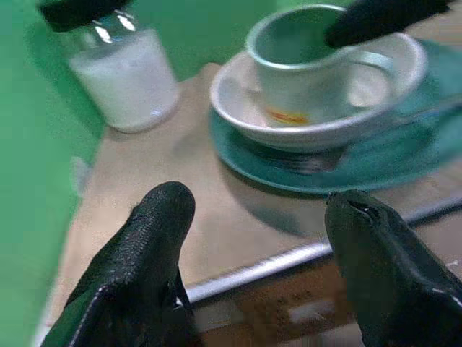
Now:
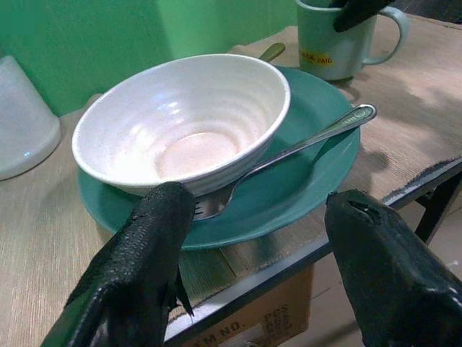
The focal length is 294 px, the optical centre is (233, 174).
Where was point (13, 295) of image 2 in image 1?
hidden
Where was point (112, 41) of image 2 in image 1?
[228, 14]
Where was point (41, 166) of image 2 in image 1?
[166, 124]
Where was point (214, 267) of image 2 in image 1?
hidden
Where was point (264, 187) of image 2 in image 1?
[378, 151]
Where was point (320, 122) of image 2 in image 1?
[443, 90]
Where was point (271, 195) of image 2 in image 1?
[385, 158]
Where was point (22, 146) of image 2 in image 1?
[154, 105]
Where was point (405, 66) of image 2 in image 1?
out of view
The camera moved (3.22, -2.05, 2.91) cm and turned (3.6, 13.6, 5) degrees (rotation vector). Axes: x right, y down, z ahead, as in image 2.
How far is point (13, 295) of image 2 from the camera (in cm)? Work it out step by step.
Match in image 1: hidden, so can't triangulate
Estimated depth ≈ 20.4 cm
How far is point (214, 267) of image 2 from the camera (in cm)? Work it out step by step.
Match in image 1: hidden, so can't triangulate
Estimated depth ≈ 19.4 cm
